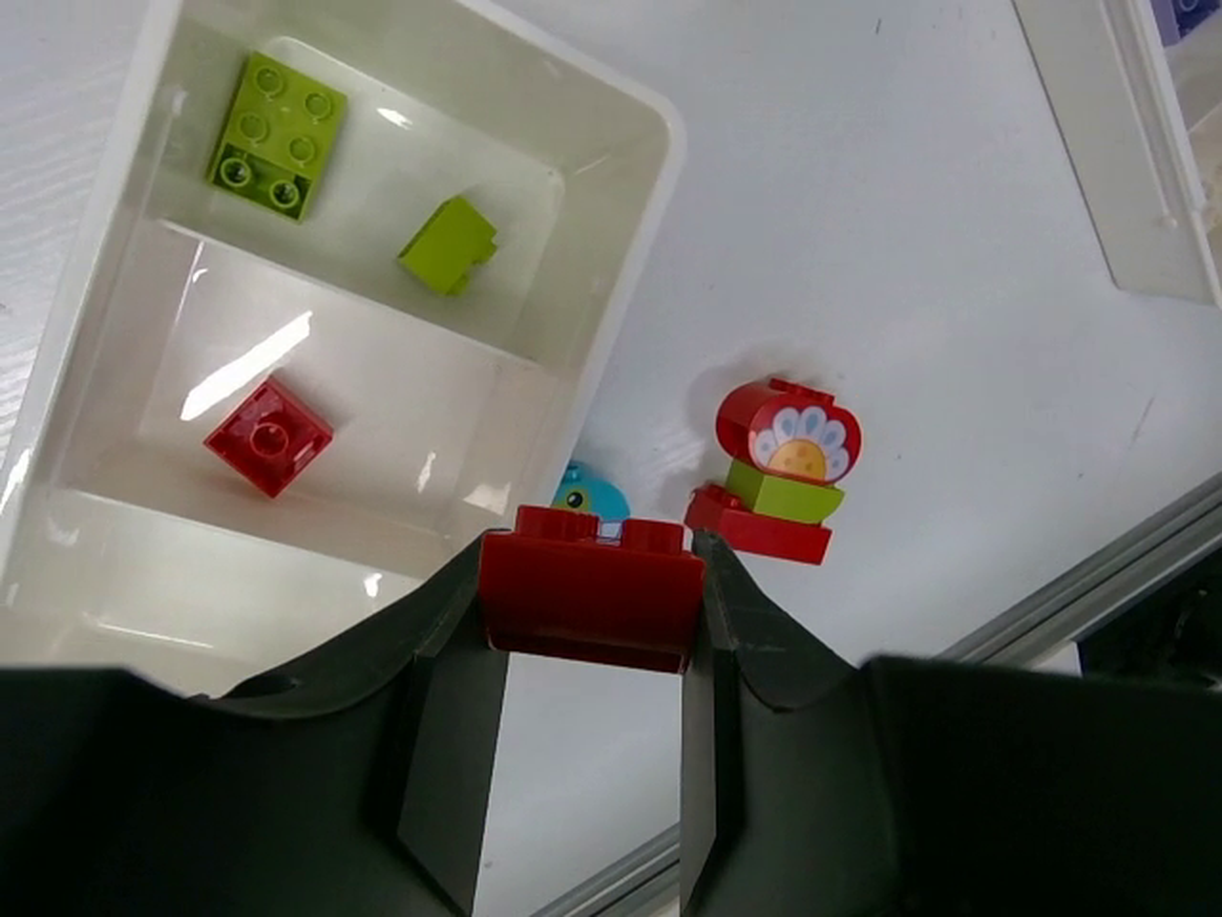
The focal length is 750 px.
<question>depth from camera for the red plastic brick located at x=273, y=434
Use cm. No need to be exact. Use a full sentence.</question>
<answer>From the viewpoint of this photo, the red plastic brick located at x=273, y=434 is 28 cm away.</answer>
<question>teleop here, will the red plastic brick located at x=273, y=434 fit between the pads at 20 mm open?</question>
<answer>Nope</answer>
